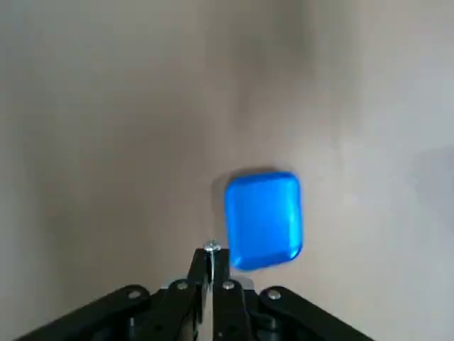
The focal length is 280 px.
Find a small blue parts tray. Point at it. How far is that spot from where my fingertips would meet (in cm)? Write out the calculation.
Where the fingertips would meet: at (213, 263), depth ≈ 15.6 cm
Small blue parts tray: at (264, 219), depth ≈ 28.8 cm
Ahead = object depth − fingertip depth = 28.8 − 15.6 = 13.2 cm
Right of the fingertips ≈ 4.6 cm
Down from the fingertips ≈ -0.4 cm
Total distance = √(ahead² + right² + down²) = √(13.2² + 4.6² + (-0.4)²) = 14.0 cm
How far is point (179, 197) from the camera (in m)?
0.280
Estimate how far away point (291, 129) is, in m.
0.302
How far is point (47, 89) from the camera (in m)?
0.238
